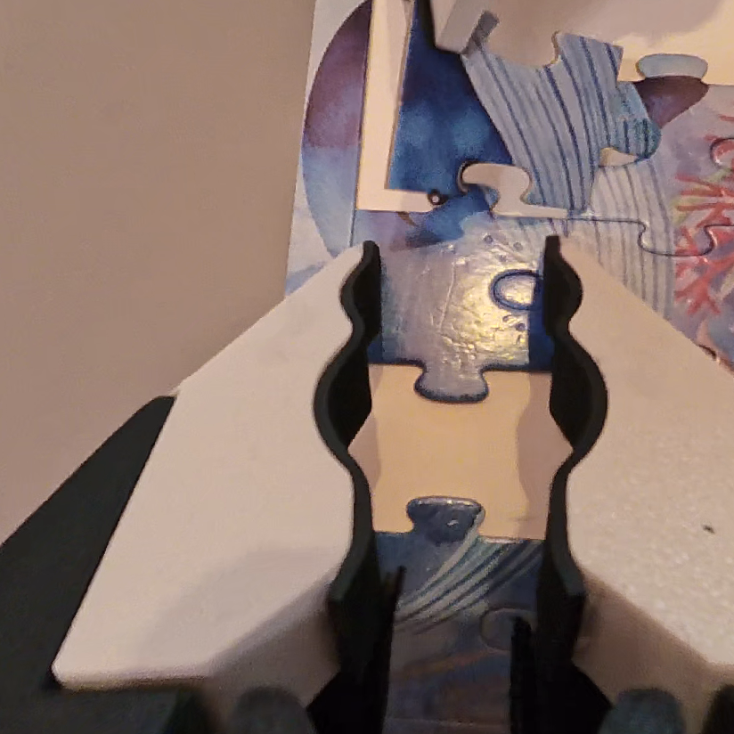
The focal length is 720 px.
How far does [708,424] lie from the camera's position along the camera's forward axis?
0.084 meters

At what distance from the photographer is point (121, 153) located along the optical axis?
169 millimetres

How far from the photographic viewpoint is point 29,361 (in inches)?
6.47

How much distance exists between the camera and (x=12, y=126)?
17.3 centimetres

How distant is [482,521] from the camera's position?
14.5 centimetres

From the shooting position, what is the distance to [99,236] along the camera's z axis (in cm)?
16.6

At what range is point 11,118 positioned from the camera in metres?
0.173
